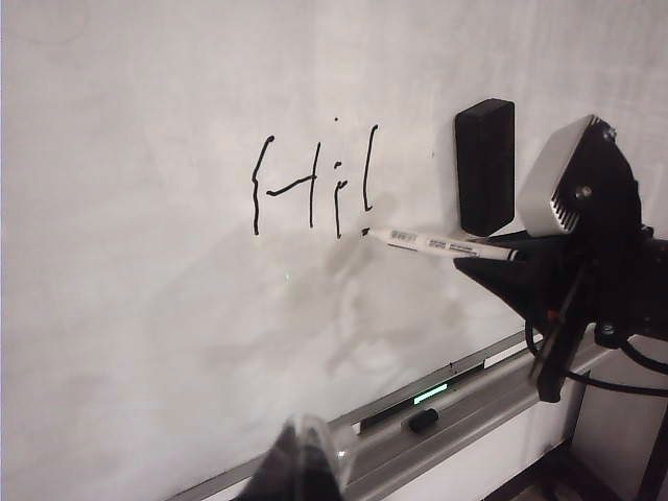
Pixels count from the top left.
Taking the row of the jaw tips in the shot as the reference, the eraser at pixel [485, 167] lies above it.
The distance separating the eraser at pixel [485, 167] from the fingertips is 37.7 cm.
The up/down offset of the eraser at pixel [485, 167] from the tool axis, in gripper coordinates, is 6.1 cm down.
